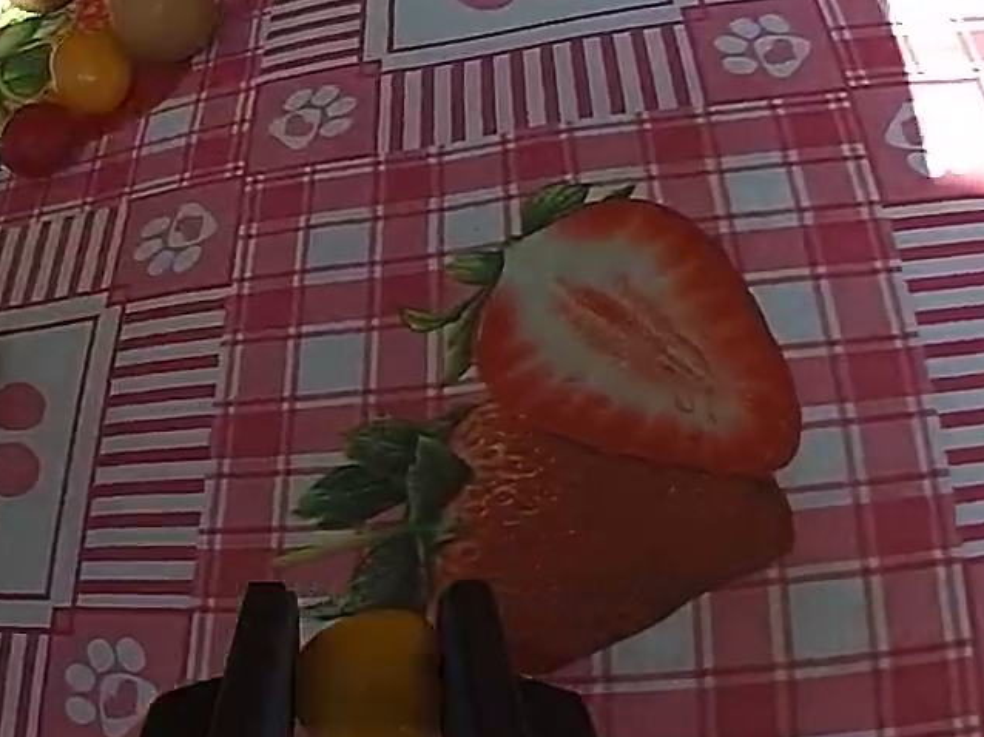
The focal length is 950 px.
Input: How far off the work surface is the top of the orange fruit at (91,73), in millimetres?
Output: 18 mm
